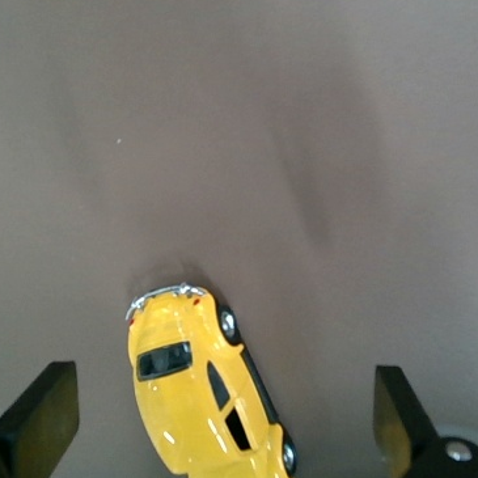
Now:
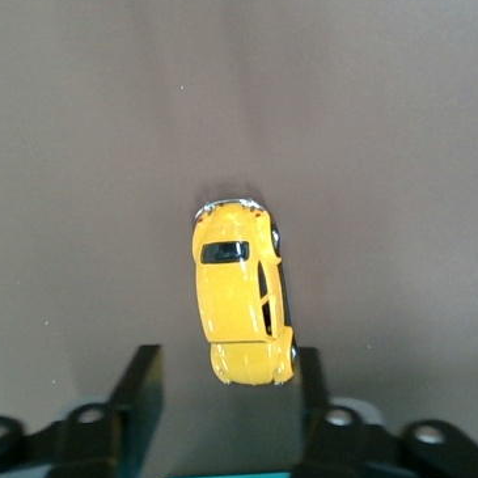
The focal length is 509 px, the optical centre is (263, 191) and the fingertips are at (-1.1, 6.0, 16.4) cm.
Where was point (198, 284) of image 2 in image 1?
[141, 408]
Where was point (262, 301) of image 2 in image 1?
[224, 413]
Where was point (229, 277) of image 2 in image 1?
[178, 391]
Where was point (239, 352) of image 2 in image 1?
out of view
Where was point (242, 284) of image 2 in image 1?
[194, 398]
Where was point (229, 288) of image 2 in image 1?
[182, 405]
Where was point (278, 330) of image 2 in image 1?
[259, 437]
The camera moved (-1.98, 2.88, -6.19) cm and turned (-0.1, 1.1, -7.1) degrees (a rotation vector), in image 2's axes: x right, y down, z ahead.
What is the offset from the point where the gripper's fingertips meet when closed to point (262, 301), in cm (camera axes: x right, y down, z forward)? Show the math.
Match in image 1: (224, 413)
Lens distortion: small
Corrected for the turn = (224, 413) rotated by (0.1, -1.1, 7.1) degrees = (187, 405)
Parallax in y = 405 - 301 = 104 px
Pixels from centre = 405 - 191 = 214 px
Depth = (focal length * move down - pixels from centre * move ahead) / parallax = (509 * 2.88 - 214 * (-6.19)) / 104 = (1465.92 - (-1324.66)) / 104 = 2790.58 / 104 = 26.8 cm
Right of the camera = (x - centre x) * depth / focal length = (262 - 263) * 26.8 / 509 = -0.1 cm
Down from the camera = (y - centre y) * depth / focal length = (301 - 191) * 26.8 / 509 = 5.8 cm
From the fingertips = (right, down, depth) - fingertips = (-0.1, 5.8, 26.8) - (-1.1, 6.0, 16.4) = (1.0, -0.2, 10.4) cm
Would the fingertips close on that exact spot? no
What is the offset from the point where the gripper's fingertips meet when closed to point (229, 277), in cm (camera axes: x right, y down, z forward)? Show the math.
Match in image 1: (178, 391)
Lens distortion: small
Corrected for the turn = (178, 391) rotated by (0.1, -1.1, 7.1) degrees = (144, 378)
Parallax in y = 378 - 277 = 101 px
Pixels from centre = 378 - 191 = 187 px
Depth = (focal length * move down - pixels from centre * move ahead) / parallax = (509 * 2.88 - 187 * (-6.19)) / 101 = (1465.92 - (-1157.53)) / 101 = 2623.45 / 101 = 26.0 cm
Right of the camera = (x - centre x) * depth / focal length = (229 - 263) * 26.0 / 509 = -1.7 cm
Down from the camera = (y - centre y) * depth / focal length = (277 - 191) * 26.0 / 509 = 4.4 cm
From the fingertips = (right, down, depth) - fingertips = (-1.7, 4.4, 26.0) - (-1.1, 6.0, 16.4) = (-0.6, -1.6, 9.6) cm
Would the fingertips close on that exact spot? no
